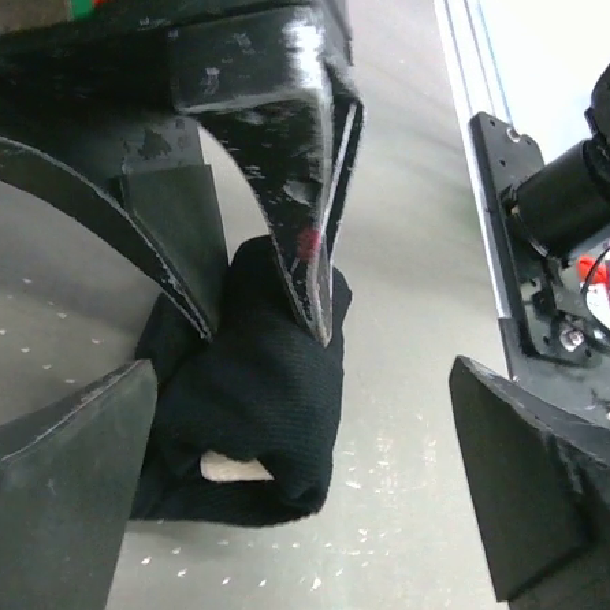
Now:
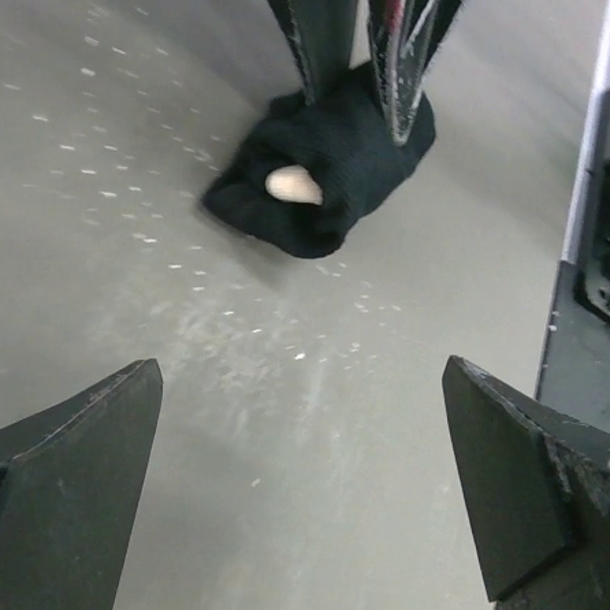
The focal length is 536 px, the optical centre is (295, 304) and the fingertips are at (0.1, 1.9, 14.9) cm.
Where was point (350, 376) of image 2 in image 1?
[371, 573]
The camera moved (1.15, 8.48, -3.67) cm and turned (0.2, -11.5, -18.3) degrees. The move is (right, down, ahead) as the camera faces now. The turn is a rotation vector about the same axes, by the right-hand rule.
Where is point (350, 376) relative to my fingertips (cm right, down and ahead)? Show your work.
Same point in image 1: (371, 573)
Lens distortion: small
Corrected for the turn = (371, 573) rotated by (-0.2, 11.5, 18.3) degrees = (390, 612)
Shift in y = 612 − 376 = 236 px
Pixels from centre = 612 − 304 = 308 px
Depth = (focal length × move down − pixels from centre × move ahead) ÷ shift = (536 × 8.48 − 308 × (-3.67)) ÷ 236 = (4545.28 − (-1130.36)) ÷ 236 = 5675.64 ÷ 236 = 24.0 cm
Right of the camera = (x − centre x) × depth ÷ focal length = (350 − 295) × 24.0 ÷ 536 = 2.5 cm
Down from the camera = (y − centre y) × depth ÷ focal length = (376 − 304) × 24.0 ÷ 536 = 3.2 cm
From the fingertips = (right, down, depth) − fingertips = (2.5, 3.2, 24.0) − (0.1, 1.9, 14.9) = (2.4, 1.3, 9.1) cm
Would the fingertips close on that exact spot? no
